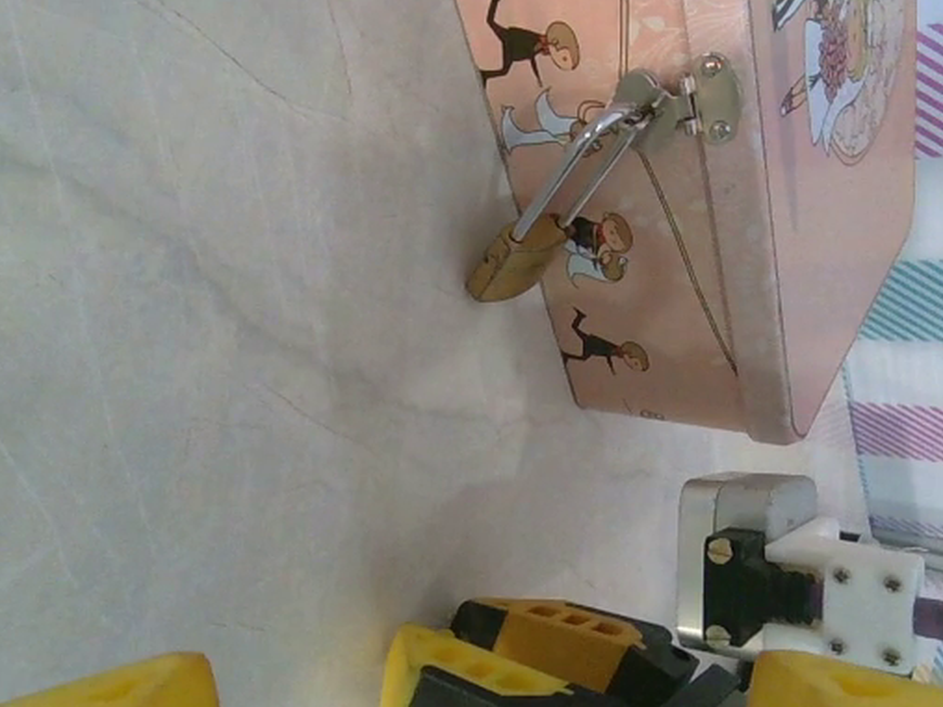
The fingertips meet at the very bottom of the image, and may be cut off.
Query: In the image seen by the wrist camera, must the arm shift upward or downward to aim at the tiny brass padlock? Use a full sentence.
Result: In the camera picture, the jaws need to travel toward the tiny brass padlock by going up.
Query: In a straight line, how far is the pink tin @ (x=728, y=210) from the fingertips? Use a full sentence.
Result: The gap between the jaw tips and the pink tin is about 15.8 centimeters.
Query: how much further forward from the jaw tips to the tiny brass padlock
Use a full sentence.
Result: Measured along the approach axis, the fingertips are short of the tiny brass padlock by 15.0 centimeters.
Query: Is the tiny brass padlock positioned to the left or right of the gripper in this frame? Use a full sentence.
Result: Relative to the end effector, the tiny brass padlock falls on the right.
